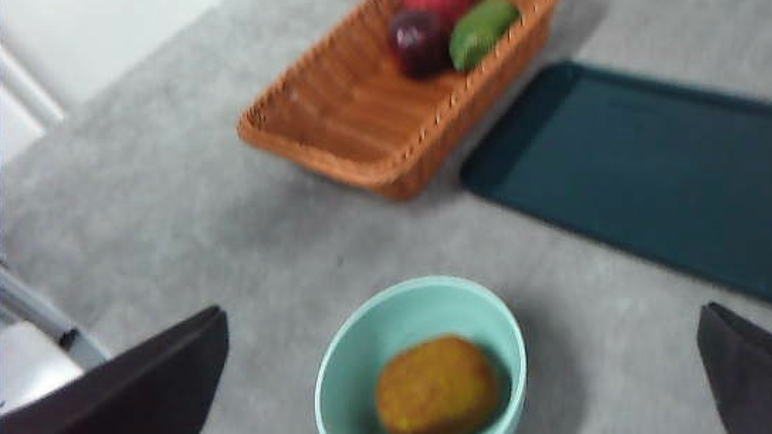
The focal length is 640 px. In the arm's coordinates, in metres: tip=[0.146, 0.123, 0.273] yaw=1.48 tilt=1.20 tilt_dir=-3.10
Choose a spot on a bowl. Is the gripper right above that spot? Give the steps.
Bowl: pixel (420, 308)
Spot straight below the gripper: below the image
Offset right in the image ≈ -0.097 m
Offset up in the image ≈ 0.159 m
Image right, in the arm's axes = (cos(yaw), sin(yaw)) = (cos(1.48), sin(1.48)) = (0.091, 0.996)
Image up, in the arm's axes = (-sin(yaw), cos(yaw)) = (-0.996, 0.091)
Move = offset right × image right + offset up × image up = -0.097 × (0.091, 0.996) + 0.159 × (-0.996, 0.091) = (-0.167, -0.082) m
Target = tip + move = (0.146, 0.123) + (-0.167, -0.082) = (-0.021, 0.041) m
Length of the move = √((-0.167)² + (-0.082)²) = 0.186 m
Lined up (within 0.02 m)? 0.186 ≥ 0.02, so no
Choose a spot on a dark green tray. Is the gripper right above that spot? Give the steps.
Dark green tray: pixel (737, 190)
Spot straight below the gripper: below the image
Offset right in the image ≈ 0.112 m
Offset up in the image ≈ 0.237 m
Image right, in the arm's axes = (cos(yaw), sin(yaw)) = (cos(1.48), sin(1.48)) = (0.091, 0.996)
Image up, in the arm's axes = (-sin(yaw), cos(yaw)) = (-0.996, 0.091)
Move = offset right × image right + offset up × image up = 0.112 × (0.091, 0.996) + 0.237 × (-0.996, 0.091) = (-0.226, 0.133) m
Target = tip + move = (0.146, 0.123) + (-0.226, 0.133) = (-0.080, 0.256) m
Length of the move = √((-0.226)² + 0.133²) = 0.262 m
Lined up (within 0.02 m)? 0.262 ≥ 0.02, so no
